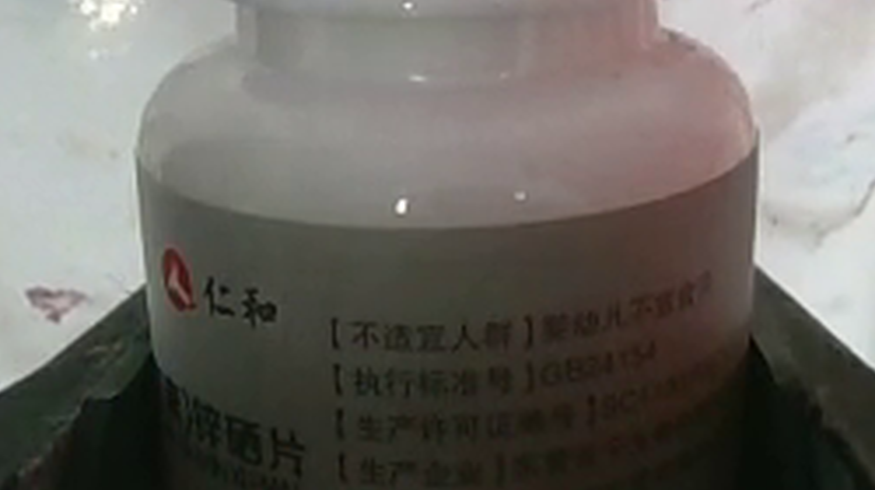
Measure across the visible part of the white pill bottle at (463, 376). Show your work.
Actual size ≈ 4.6 cm
Opposite edges: (159, 376), (743, 376)
Size in pixels = 743 - 159 = 584 px
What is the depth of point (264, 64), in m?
0.101
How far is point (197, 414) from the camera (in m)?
0.103
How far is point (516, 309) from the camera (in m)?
0.094
